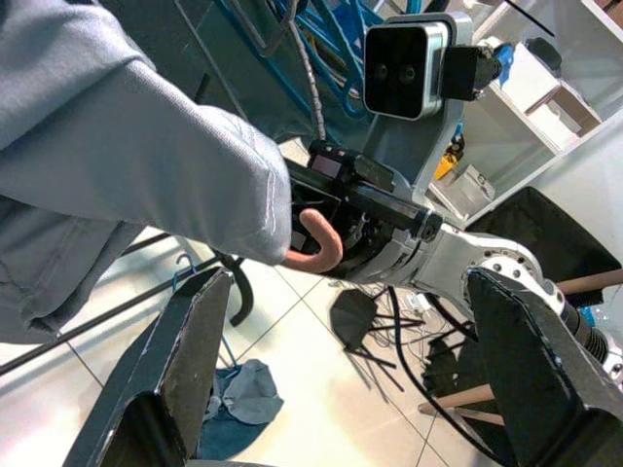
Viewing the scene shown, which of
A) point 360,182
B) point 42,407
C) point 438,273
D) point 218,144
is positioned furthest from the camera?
point 42,407

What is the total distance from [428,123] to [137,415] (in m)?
0.200

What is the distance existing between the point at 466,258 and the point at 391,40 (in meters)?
0.143

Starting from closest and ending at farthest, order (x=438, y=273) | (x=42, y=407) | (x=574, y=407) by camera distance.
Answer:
(x=574, y=407) → (x=438, y=273) → (x=42, y=407)

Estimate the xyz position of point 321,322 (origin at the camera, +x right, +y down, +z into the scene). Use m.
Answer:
(0.034, 0.270, 1.193)

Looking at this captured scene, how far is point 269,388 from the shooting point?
3.109 feet

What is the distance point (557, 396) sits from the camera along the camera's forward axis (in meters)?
0.070

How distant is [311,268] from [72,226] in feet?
0.361

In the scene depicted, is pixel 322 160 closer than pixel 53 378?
Yes

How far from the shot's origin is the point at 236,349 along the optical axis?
3.227ft

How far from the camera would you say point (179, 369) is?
0.072 metres

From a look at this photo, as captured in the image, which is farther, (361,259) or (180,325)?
(361,259)

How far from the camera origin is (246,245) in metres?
0.151

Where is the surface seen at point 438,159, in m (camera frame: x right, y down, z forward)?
(0.074, -0.043, 0.224)

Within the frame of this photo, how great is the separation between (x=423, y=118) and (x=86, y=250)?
0.605 feet

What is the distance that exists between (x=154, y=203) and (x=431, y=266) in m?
0.187

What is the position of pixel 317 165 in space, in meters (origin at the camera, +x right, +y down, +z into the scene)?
(0.004, -0.035, 0.203)

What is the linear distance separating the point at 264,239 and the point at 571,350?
103 mm

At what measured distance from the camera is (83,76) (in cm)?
11.4

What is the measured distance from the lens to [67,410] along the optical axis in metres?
0.748

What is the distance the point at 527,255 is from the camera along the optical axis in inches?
10.02

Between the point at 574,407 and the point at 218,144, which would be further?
the point at 218,144

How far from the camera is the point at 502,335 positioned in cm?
9.1
